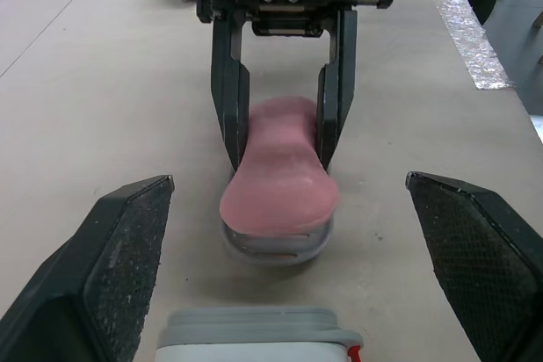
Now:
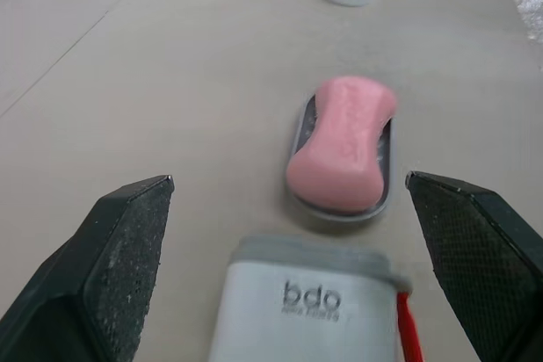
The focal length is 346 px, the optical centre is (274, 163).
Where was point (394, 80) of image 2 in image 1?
hidden
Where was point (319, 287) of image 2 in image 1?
out of view
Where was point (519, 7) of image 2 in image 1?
[440, 10]
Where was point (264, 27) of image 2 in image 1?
[189, 57]
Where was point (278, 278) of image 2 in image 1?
[209, 361]
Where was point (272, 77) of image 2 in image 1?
[201, 111]
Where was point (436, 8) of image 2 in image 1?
[362, 18]
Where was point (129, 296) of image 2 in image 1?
on the gripper
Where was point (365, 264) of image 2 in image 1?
[306, 324]
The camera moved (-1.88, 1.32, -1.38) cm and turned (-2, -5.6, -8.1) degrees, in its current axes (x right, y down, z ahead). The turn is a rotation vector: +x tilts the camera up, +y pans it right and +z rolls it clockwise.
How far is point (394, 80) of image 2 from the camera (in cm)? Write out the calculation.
Same point in image 1: hidden, so can't triangulate
Depth by eye ≈ 23.9 cm
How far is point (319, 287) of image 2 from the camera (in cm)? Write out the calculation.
Same point in image 1: out of view, so can't triangulate
Depth by eye ≈ 11.7 cm
